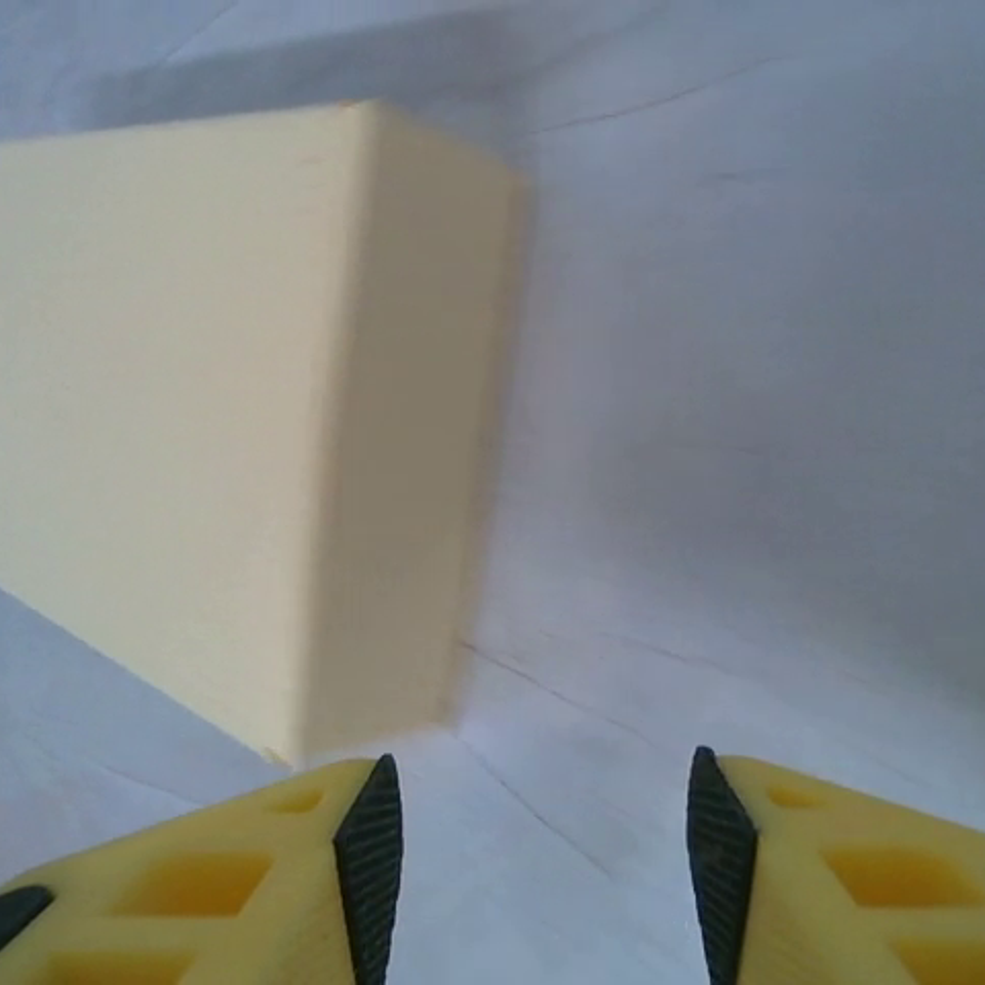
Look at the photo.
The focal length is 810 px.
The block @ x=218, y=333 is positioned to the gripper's left.
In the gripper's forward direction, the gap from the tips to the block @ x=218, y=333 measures six centimetres.
